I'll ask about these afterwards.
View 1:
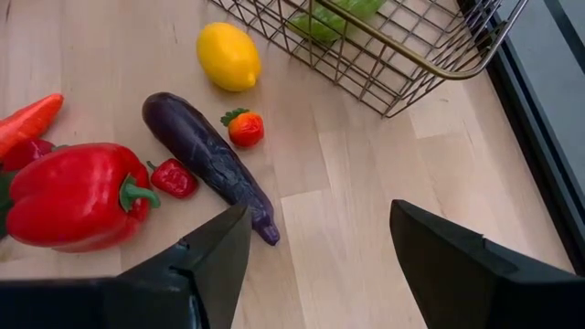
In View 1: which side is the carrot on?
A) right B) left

B

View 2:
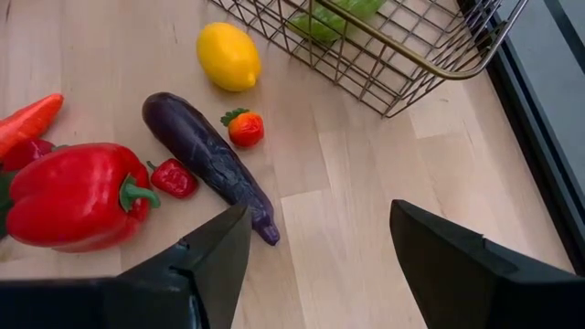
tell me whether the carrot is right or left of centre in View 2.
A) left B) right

A

